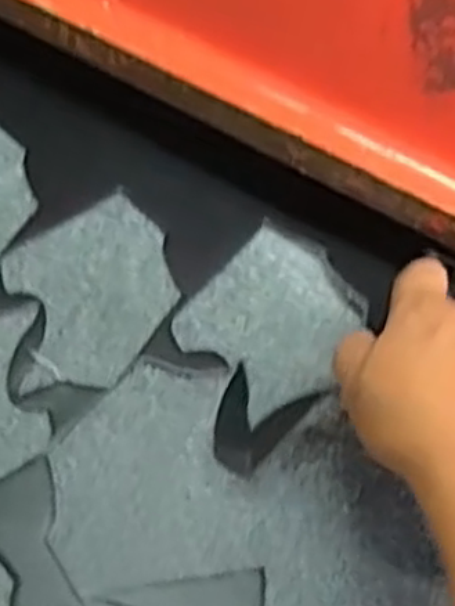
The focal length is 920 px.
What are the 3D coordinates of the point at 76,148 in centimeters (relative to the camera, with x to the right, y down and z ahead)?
(-9.6, -9.6, 59.0)

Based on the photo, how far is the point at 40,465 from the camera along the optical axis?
46.2 cm

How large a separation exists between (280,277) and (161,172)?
0.356ft

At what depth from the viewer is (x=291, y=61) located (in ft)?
1.686

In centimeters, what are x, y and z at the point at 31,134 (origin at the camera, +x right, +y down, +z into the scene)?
(-12.5, -10.6, 59.2)

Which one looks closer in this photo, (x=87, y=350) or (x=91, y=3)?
(x=87, y=350)

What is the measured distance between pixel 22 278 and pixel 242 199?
148mm

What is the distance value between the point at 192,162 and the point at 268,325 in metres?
0.133

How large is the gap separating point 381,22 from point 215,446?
8.88 inches

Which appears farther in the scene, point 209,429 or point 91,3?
point 91,3

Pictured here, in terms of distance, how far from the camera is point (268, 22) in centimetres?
50.9

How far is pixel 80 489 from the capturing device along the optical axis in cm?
45.6

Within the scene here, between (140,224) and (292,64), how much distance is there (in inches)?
4.99

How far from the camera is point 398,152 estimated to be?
51.8 cm

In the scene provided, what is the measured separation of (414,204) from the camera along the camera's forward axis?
514 millimetres

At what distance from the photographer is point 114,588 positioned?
427 mm

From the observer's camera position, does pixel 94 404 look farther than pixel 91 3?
No

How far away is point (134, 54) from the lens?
21.45 inches

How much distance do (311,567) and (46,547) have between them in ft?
0.429

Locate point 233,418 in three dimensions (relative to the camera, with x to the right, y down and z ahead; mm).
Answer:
(3, 61, 486)

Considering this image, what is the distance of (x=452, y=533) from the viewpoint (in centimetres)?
34.6
